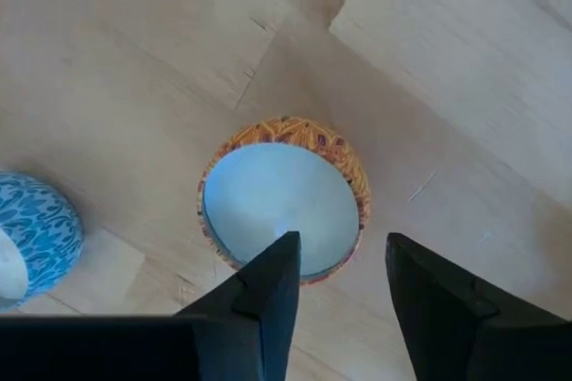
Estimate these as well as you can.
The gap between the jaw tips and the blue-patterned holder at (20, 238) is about 13.6cm.
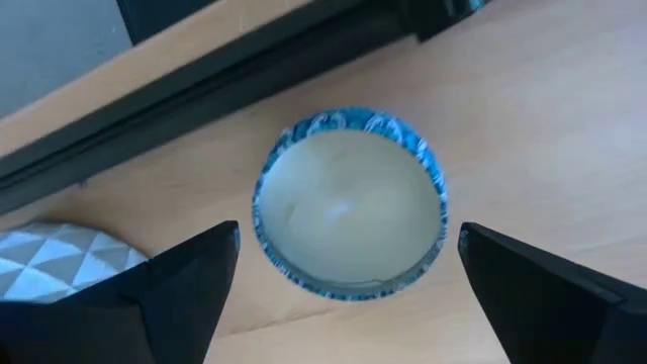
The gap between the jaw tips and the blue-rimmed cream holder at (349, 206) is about 1.2cm.
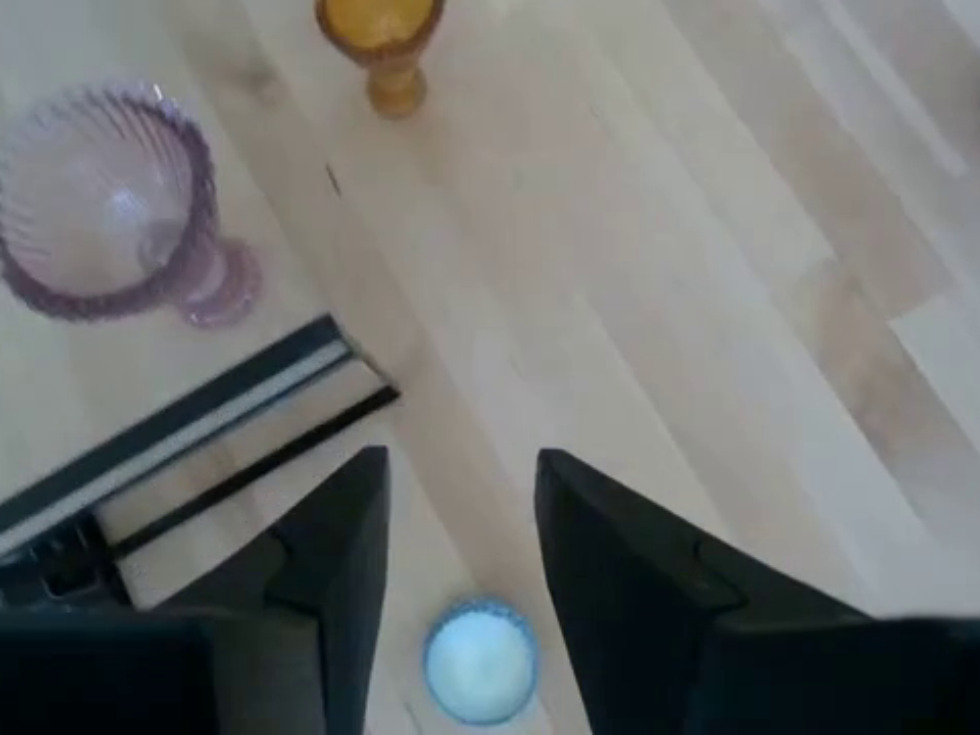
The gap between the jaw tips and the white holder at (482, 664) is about 27.7cm.
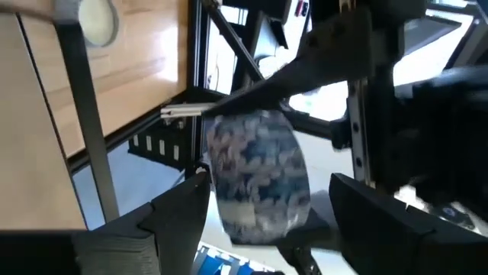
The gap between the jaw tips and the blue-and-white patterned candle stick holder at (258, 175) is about 1.6cm.
